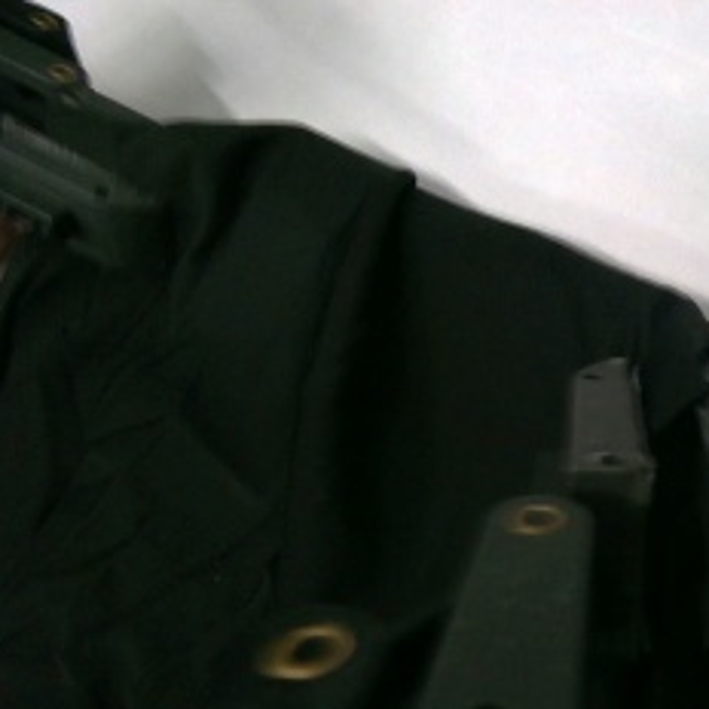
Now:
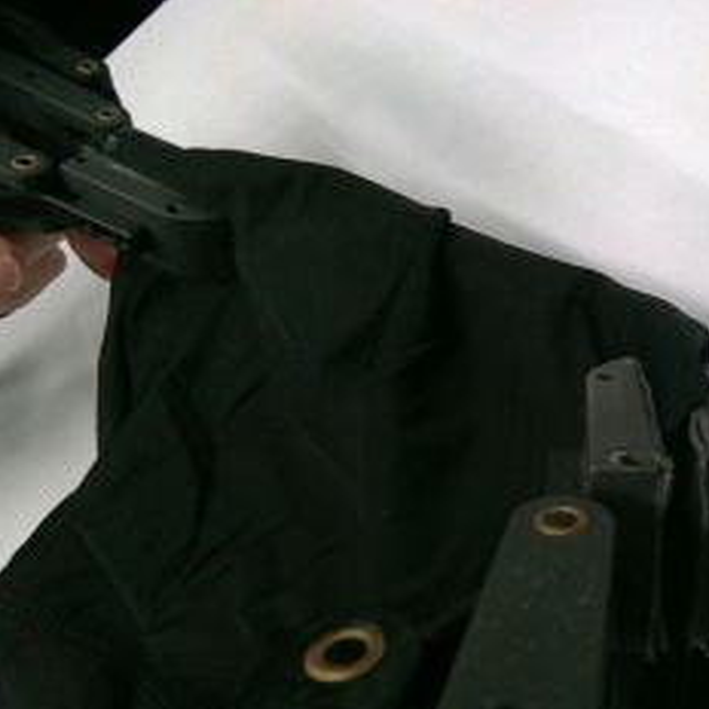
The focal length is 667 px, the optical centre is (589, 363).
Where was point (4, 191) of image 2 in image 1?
moved
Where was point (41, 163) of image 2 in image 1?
moved
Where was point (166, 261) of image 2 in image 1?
moved
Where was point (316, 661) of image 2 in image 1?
on the gripper
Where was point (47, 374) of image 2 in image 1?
out of view
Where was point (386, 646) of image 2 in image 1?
on the gripper
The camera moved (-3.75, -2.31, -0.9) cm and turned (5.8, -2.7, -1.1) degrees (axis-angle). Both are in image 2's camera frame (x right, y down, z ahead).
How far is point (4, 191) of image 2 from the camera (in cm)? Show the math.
In image 1: it moved, so can't triangulate
Depth by eye ≈ 16.7 cm
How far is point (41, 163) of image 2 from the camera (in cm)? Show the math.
In image 1: it moved, so can't triangulate
Depth by eye ≈ 16.9 cm
